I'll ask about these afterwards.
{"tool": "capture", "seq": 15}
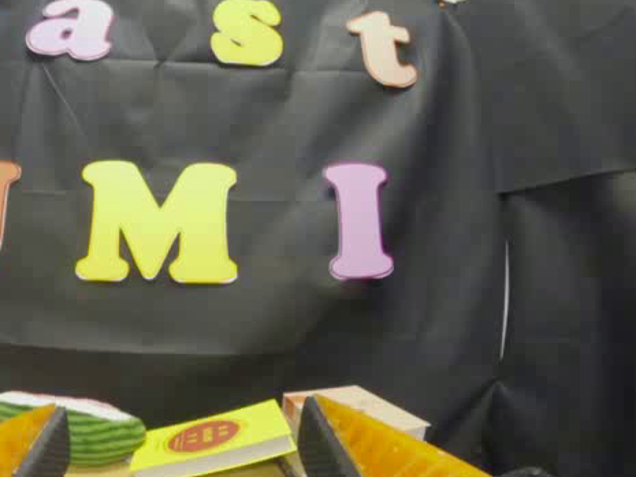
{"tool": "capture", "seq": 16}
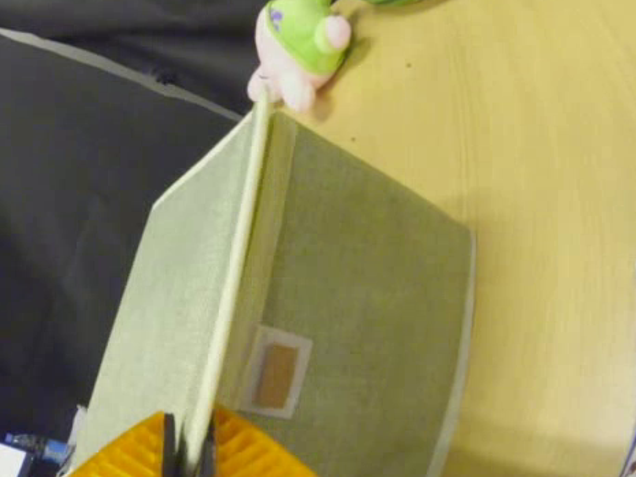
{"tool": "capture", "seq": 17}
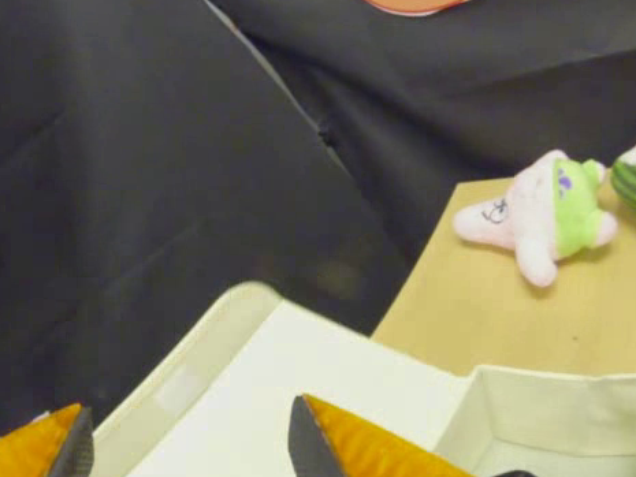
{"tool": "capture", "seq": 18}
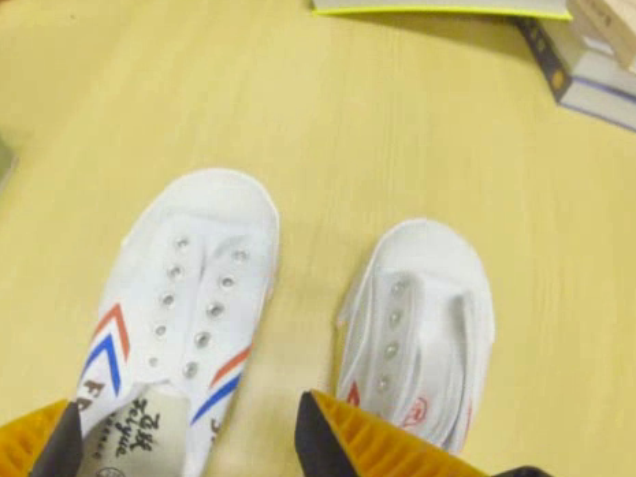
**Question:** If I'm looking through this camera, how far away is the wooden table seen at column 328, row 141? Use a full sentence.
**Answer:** The camera sees the wooden table seen at column 328, row 141 at a depth of 32.5 cm.

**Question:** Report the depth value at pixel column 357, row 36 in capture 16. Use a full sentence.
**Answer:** The depth at pixel column 357, row 36 in capture 16 is 58.3 cm.

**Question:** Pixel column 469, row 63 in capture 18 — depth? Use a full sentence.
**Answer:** The depth of pixel column 469, row 63 in capture 18 is 38.7 cm.

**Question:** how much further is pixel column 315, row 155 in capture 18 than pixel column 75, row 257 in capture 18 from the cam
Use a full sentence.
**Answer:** Relative to pixel column 75, row 257 in capture 18, pixel column 315, row 155 in capture 18 is further back by 5.0 cm.

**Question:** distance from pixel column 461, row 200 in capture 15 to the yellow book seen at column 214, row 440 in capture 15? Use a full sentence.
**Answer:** In the real scene, pixel column 461, row 200 in capture 15 and the yellow book seen at column 214, row 440 in capture 15 are separated by 87.4 cm, point to point.

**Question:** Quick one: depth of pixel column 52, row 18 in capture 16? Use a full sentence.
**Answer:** Looking through the camera, pixel column 52, row 18 in capture 16 is about 73.6 cm away.

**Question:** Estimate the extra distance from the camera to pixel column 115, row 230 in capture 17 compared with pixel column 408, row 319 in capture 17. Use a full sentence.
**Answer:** Relative to the camera, pixel column 115, row 230 in capture 17 is deeper than pixel column 408, row 319 in capture 17 by 13.8 cm.

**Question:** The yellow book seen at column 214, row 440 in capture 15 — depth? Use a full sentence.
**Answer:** The estimated depth of the yellow book seen at column 214, row 440 in capture 15 from the camera is 64.0 cm.

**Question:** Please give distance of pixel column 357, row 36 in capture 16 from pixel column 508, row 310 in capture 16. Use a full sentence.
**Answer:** distance from pixel column 357, row 36 in capture 16 to pixel column 508, row 310 in capture 16 is roughly 49.3 cm

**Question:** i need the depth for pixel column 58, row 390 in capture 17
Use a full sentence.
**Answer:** The distance between the lens and pixel column 58, row 390 in capture 17 is 80.6 cm.

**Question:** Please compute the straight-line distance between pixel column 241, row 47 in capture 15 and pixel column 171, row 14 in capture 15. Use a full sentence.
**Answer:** The distance of pixel column 241, row 47 in capture 15 from pixel column 171, row 14 in capture 15 is about 20.2 cm.

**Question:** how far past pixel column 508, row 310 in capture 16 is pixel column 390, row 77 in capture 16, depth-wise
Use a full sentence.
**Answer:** The distance from the camera to pixel column 390, row 77 in capture 16 exceeds that to pixel column 508, row 310 in capture 16 by 21.5 cm.

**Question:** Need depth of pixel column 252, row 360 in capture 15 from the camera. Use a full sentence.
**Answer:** The camera sees pixel column 252, row 360 in capture 15 at a depth of 94.7 cm.

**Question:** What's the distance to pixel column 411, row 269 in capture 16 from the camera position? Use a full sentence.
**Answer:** In camera coordinates, pixel column 411, row 269 in capture 16 has a depth of 23.9 cm.

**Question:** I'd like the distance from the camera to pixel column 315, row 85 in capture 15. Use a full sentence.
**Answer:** The distance between the lens and pixel column 315, row 85 in capture 15 is 104.6 cm.

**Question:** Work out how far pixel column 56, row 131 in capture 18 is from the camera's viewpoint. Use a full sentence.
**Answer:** In camera coordinates, pixel column 56, row 131 in capture 18 has a depth of 31.5 cm.

